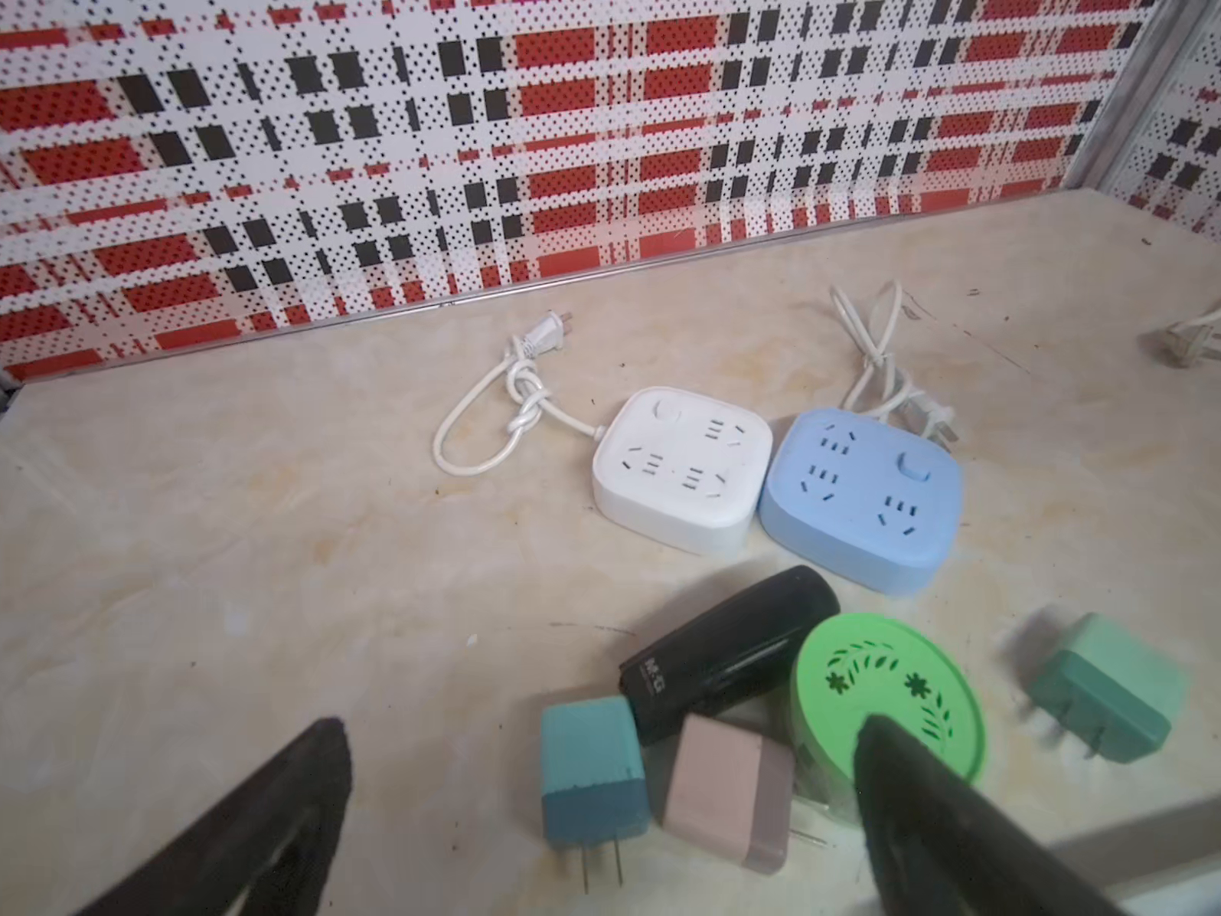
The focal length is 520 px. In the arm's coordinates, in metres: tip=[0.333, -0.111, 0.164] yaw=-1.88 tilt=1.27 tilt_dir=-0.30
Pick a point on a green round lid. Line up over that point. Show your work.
Green round lid: pixel (868, 668)
Where the gripper would land: (613, 900)
Error right in the picture ~ 0.105 m
Error up in the picture ~ 0.060 m
Picture right, in the arm's axes = (cos(yaw), sin(yaw)) = (cos(-1.88), sin(-1.88)) = (-0.304, -0.953)
Picture up, in the arm's axes = (-sin(yaw), cos(yaw)) = (0.953, -0.304)
Move = error right * picture right + error up * picture up = 0.105 * (-0.304, -0.953) + 0.060 * (0.953, -0.304) = (0.025, -0.118) m
New position = tip + move = (0.333, -0.111) + (0.025, -0.118) = (0.358, -0.229) m
Distance to move = sqrt(0.025**2 + (-0.118)**2) = 0.121 m
Lined up to begin with (within 0.02 m)? 0.121 >= 0.02, so no
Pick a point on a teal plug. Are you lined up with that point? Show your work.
Teal plug: pixel (1113, 691)
Where the gripper would land: (613, 900)
Error right in the picture ~ 0.216 m
Error up in the picture ~ 0.057 m
Picture right, in the arm's axes = (cos(yaw), sin(yaw)) = (cos(-1.88), sin(-1.88)) = (-0.304, -0.953)
Picture up, in the arm's axes = (-sin(yaw), cos(yaw)) = (0.953, -0.304)
Move = error right * picture right + error up * picture up = 0.216 * (-0.304, -0.953) + 0.057 * (0.953, -0.304) = (-0.011, -0.223) m
New position = tip + move = (0.333, -0.111) + (-0.011, -0.223) = (0.322, -0.334) m
Distance to move = sqrt((-0.011)**2 + (-0.223)**2) = 0.223 m
Lined up (within 0.02 m)? 0.223 >= 0.02, so no
